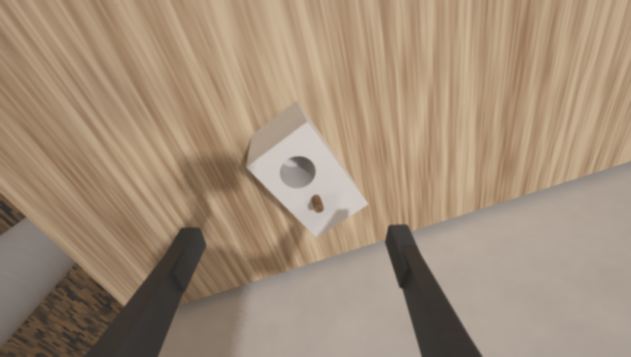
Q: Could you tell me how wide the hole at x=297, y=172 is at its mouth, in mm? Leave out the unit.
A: 24
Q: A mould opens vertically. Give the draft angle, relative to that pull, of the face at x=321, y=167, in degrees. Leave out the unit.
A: 90
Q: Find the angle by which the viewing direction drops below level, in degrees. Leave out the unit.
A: 60
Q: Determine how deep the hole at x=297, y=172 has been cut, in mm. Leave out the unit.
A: 36
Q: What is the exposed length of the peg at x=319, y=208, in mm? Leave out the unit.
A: 13
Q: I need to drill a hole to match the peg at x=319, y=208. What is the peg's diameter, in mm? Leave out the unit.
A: 7
